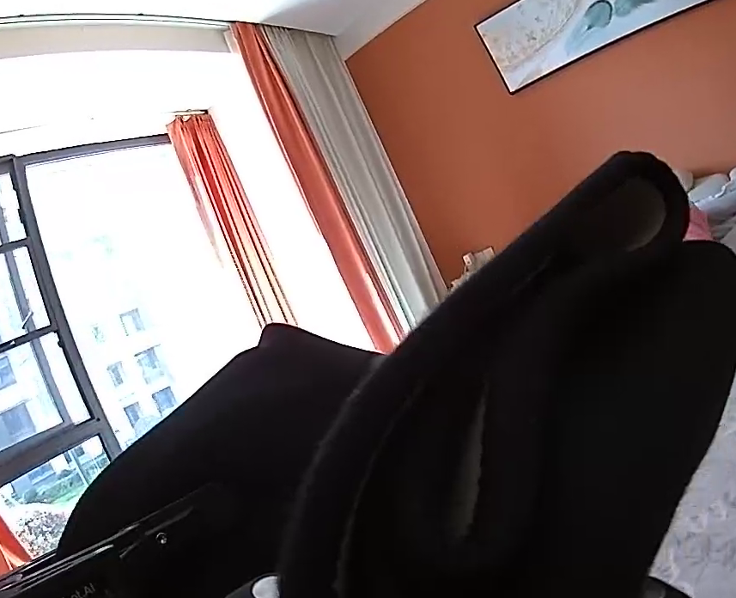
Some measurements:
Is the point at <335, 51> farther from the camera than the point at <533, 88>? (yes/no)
Yes.

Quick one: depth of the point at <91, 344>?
2.12 m.

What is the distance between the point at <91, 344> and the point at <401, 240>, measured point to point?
1.52 m.

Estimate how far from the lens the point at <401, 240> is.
2.51 m.

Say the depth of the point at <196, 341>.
2.49 m.

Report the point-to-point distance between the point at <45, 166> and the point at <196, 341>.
1.17 m.

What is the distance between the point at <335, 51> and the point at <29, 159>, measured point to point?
1.65 m.

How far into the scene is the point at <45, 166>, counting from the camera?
2.15 m.

